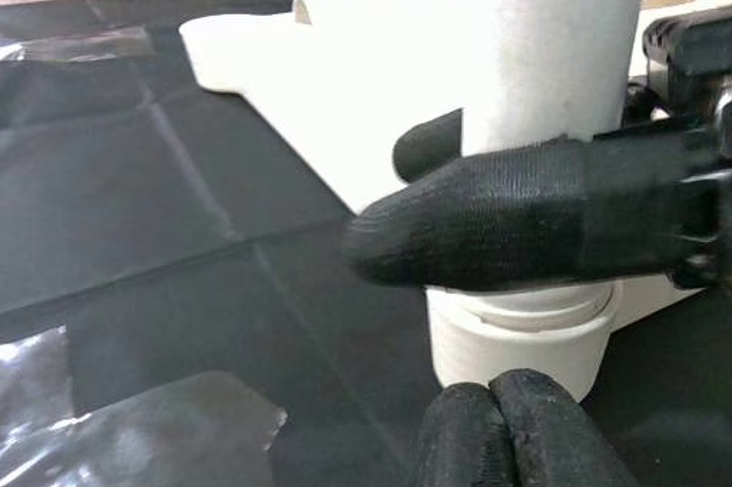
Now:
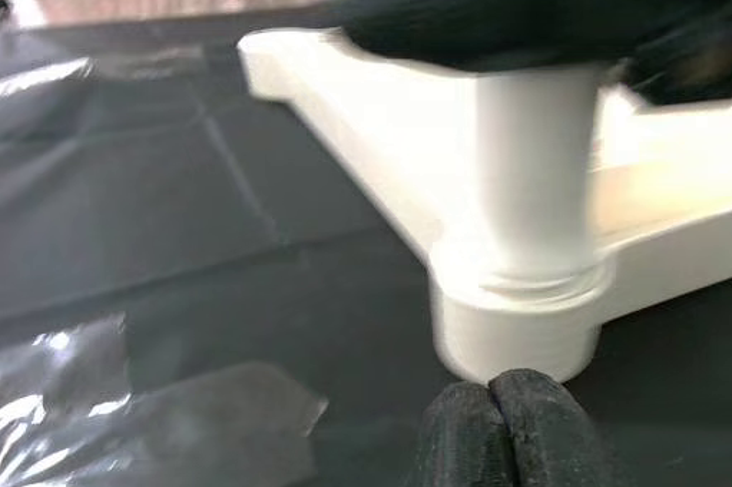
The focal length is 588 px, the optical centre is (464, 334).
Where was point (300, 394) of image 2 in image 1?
[258, 405]
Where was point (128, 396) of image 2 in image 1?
[70, 415]
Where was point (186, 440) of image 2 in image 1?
[136, 461]
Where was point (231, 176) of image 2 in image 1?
[181, 169]
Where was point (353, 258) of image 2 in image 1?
[313, 254]
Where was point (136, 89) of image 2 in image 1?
[76, 75]
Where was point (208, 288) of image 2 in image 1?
[158, 292]
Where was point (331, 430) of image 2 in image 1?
[293, 443]
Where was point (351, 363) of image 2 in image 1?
[313, 368]
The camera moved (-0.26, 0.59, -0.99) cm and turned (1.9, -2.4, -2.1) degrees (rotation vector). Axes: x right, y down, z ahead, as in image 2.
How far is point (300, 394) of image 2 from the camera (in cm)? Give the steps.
In image 1: (258, 405)
Lens distortion: small
Corrected for the turn = (258, 405) rotated by (-1.9, 2.4, 2.1) degrees = (282, 417)
Parallax in y = 417 - 394 = 23 px
Pixels from centre = 417 - 334 = 83 px
Depth = (focal length * move down - pixels from centre * move ahead) / parallax = (588 * 0.59 - 83 * (-0.99)) / 23 = (346.92 - (-82.17)) / 23 = 429.09 / 23 = 18.7 cm
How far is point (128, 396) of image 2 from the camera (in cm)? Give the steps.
In image 1: (70, 415)
Lens distortion: small
Corrected for the turn = (70, 415) rotated by (-1.9, 2.4, 2.1) degrees = (100, 419)
Parallax in x = 100 - 128 = -28 px
Pixels from centre = 100 - 464 = -364 px
Depth = (focal length * move right - pixels from centre * move ahead) / parallax = (588 * (-0.26) - (-364) * (-0.99)) / (-28) = (-152.88 - 360.36) / (-28) = -513.24 / (-28) = 18.3 cm
